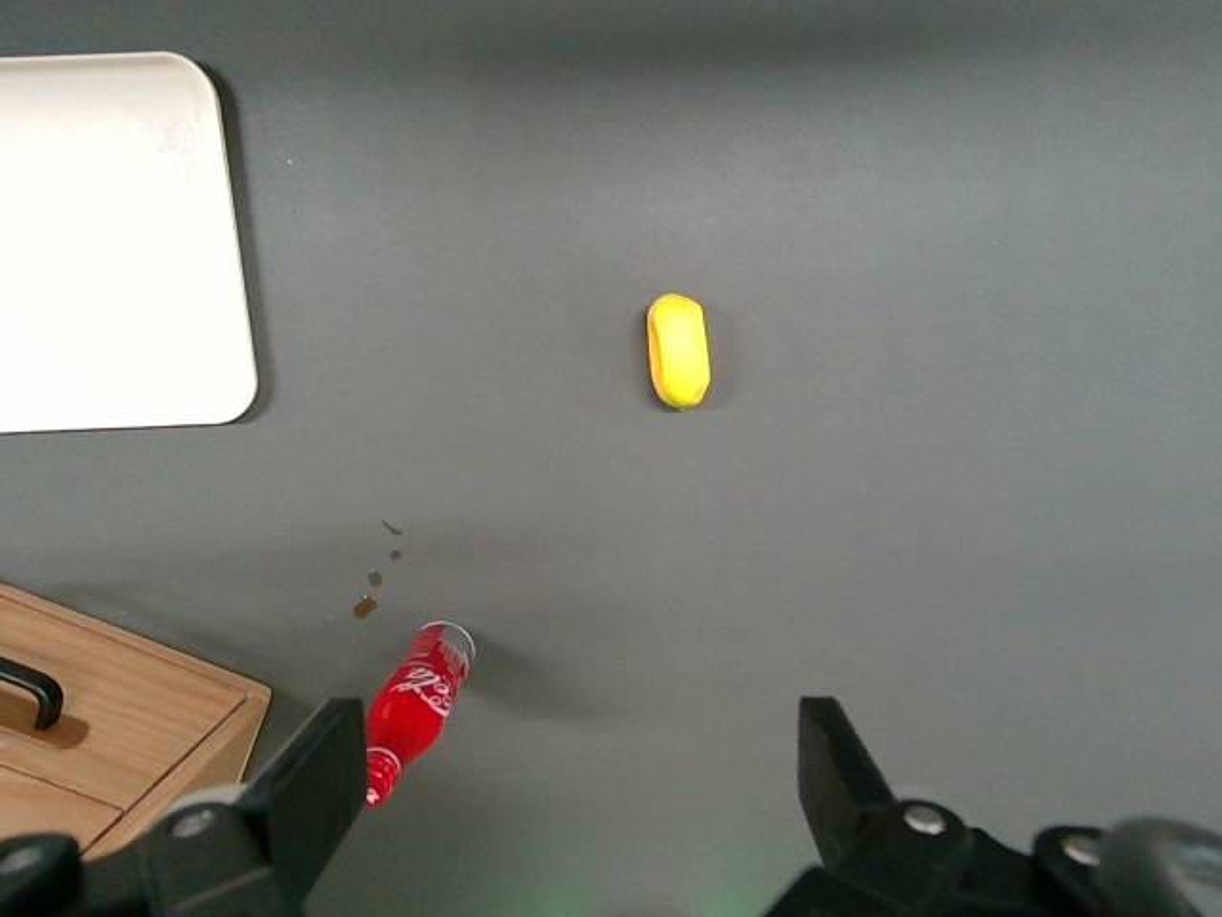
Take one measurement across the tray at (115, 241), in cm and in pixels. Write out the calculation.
Actual span ≈ 27.3 cm
Edges: (117, 53), (130, 426)
Apparent span = √((130 - 117)² + (426 - 53)²) = 373 px
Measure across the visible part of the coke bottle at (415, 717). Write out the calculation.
Actual span ≈ 5.3 cm
Edges: (377, 692), (440, 734)
Apparent span = √((440 - 377)² + (734 - 692)²) = 76 px
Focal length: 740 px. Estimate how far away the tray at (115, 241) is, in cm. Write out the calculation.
Distance from the camera = focal length × actual span / apparent span = 740 × 27.3 / 373 = 54.2 cm
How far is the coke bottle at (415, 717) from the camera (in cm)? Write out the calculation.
Distance from the camera = focal length × actual span / apparent span = 740 × 5.3 / 76 = 51.6 cm
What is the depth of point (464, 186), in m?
0.547
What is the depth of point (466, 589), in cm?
61.0
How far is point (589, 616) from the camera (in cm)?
61.6
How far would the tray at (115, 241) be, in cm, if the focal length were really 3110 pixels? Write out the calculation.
Distance from the camera = focal length × actual span / apparent span = 3110 × 27.3 / 373 = 227.6 cm
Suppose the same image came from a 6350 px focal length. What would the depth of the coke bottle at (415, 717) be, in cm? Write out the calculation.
Distance from the camera = focal length × actual span / apparent span = 6350 × 5.3 / 76 = 442.8 cm
